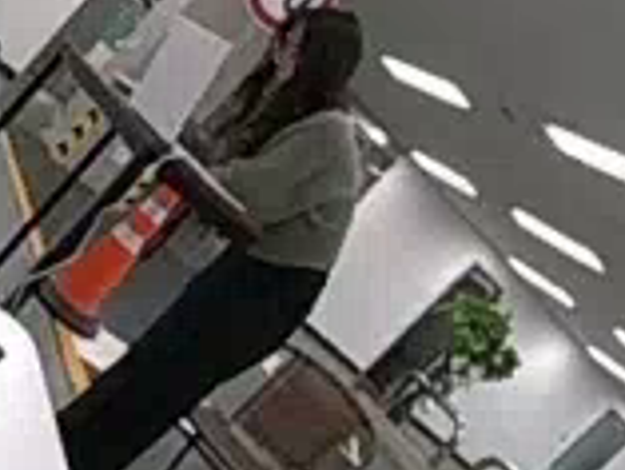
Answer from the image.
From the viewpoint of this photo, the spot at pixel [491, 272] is 787 centimeters away.
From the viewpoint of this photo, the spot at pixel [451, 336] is 749 centimeters away.
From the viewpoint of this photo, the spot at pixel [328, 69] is 230 centimeters away.
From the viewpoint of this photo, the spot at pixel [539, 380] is 810 centimeters away.
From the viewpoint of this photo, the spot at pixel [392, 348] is 761 centimeters away.
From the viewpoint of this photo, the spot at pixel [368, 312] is 754 centimeters away.
